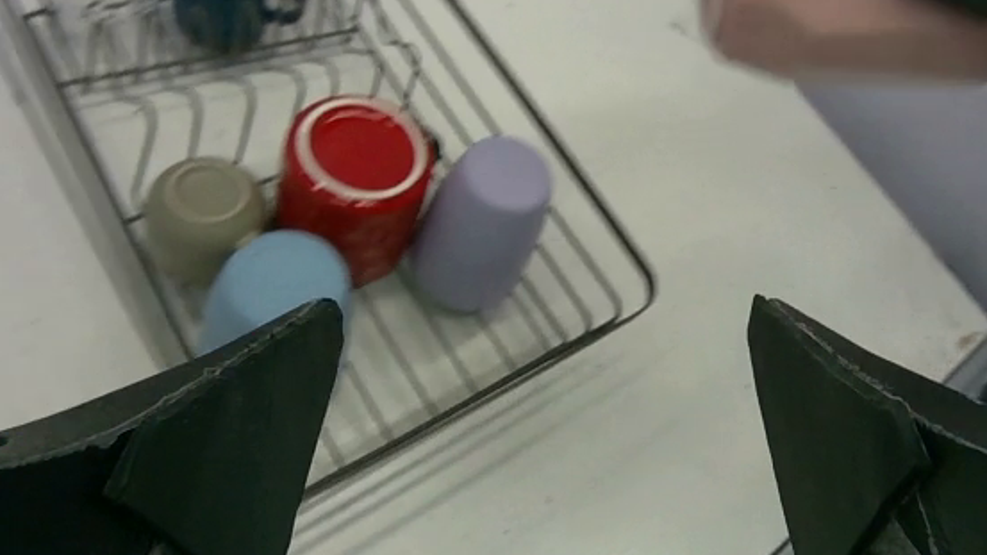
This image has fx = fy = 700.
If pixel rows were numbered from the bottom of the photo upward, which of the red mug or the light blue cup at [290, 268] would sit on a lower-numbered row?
The light blue cup
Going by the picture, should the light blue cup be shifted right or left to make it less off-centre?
Right
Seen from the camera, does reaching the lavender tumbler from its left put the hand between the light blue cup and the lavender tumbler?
Yes
